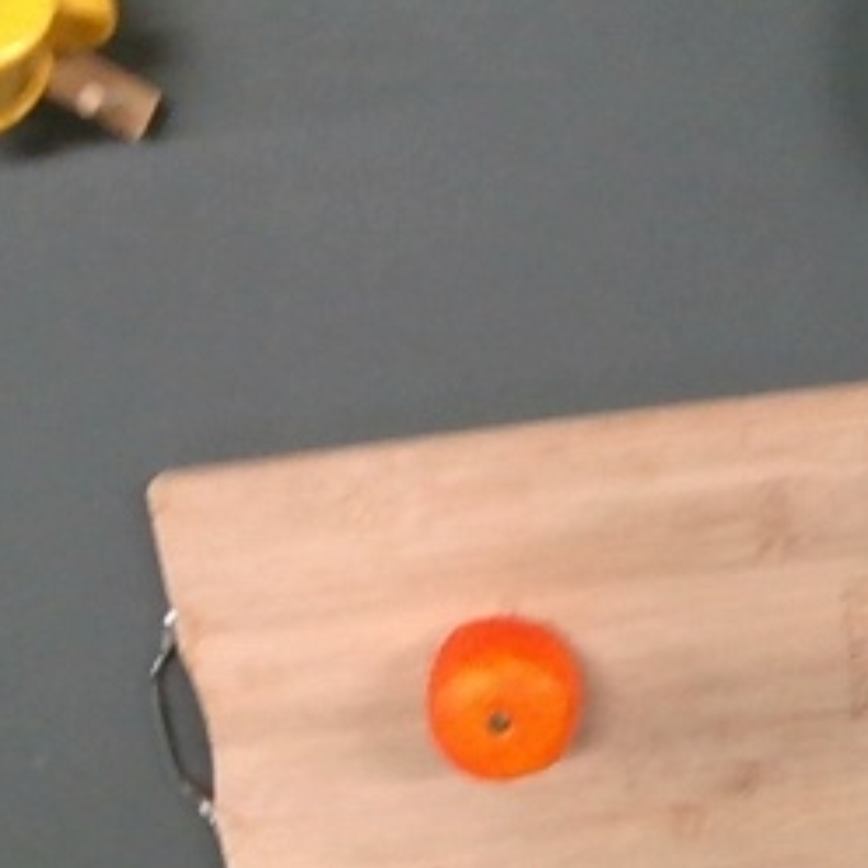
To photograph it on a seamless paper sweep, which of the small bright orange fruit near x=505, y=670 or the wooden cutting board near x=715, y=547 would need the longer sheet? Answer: the wooden cutting board
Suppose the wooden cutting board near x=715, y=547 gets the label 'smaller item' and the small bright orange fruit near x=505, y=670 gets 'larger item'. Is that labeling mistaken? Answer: yes
